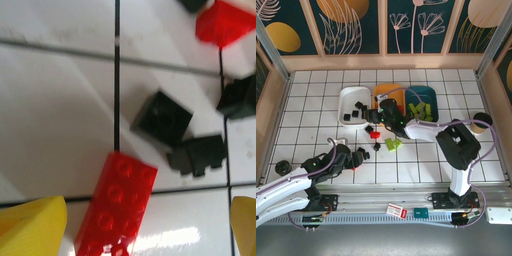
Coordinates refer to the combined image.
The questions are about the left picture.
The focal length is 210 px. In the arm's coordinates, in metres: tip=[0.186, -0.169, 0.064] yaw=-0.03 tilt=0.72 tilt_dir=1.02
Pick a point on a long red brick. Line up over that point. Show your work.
Long red brick: at (116, 205)
Spot straight below the gripper: (123, 194)
Offset right in the picture: about -0.004 m
Offset up in the picture: about -0.006 m
Picture right, in the arm's axes = (cos(yaw), sin(yaw)) = (cos(-0.03), sin(-0.03)) = (1.000, -0.030)
Picture up, in the arm's axes = (-sin(yaw), cos(yaw)) = (0.030, 1.000)
Move = offset right * picture right + offset up * picture up = -0.004 * (1.000, -0.030) + (-0.006) * (0.030, 1.000) = (-0.004, -0.006) m
Target = tip + move = (0.186, -0.169) + (-0.004, -0.006) = (0.182, -0.175) m
Length of the move = sqrt((-0.004)^2 + (-0.006)^2) = 0.007 m
Lined up before moving (within 0.02 m)? 0.007 < 0.02, so yes
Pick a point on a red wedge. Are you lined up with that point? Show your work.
Red wedge: at (225, 21)
Spot straight below the gripper: (123, 194)
Offset right in the picture: about 0.077 m
Offset up in the picture: about 0.128 m
Picture right, in the arm's axes = (cos(yaw), sin(yaw)) = (cos(-0.03), sin(-0.03)) = (1.000, -0.030)
Picture up, in the arm's axes = (-sin(yaw), cos(yaw)) = (0.030, 1.000)
Move = offset right * picture right + offset up * picture up = 0.077 * (1.000, -0.030) + 0.128 * (0.030, 1.000) = (0.081, 0.126) m
Target = tip + move = (0.186, -0.169) + (0.081, 0.126) = (0.267, -0.043) m
Length of the move = sqrt(0.081^2 + 0.126^2) = 0.150 m
Lined up (within 0.02 m)? 0.150 >= 0.02, so no
